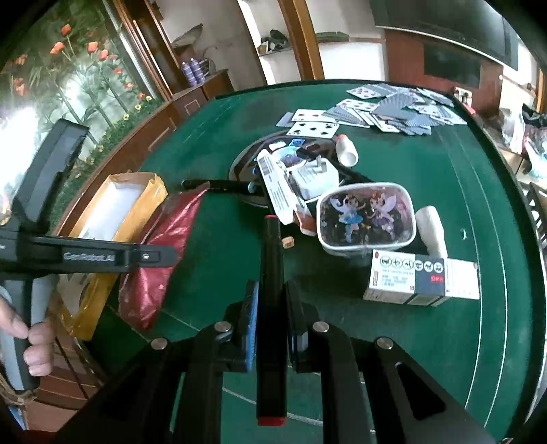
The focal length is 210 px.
How far off is the point at 269,236 from whoever took this picture? (Unit: mm)
Approx. 143 mm
Looking from the camera, how much further away is the point at 169,120 than the point at 377,103? (Unit: mm)
Approx. 822 mm
Relative to the camera, is the point at 122,159 farther off than the point at 95,283?
Yes
Does the point at 223,145 appear closer to the camera than the point at 297,204 in this picture?
No
what is distance between the point at 377,103 and the point at 122,159
(Unit: mm)
Approx. 1229 mm
What distance is there between the point at 297,204 and the point at 223,145? (Unit: mm)
Approx. 260 mm
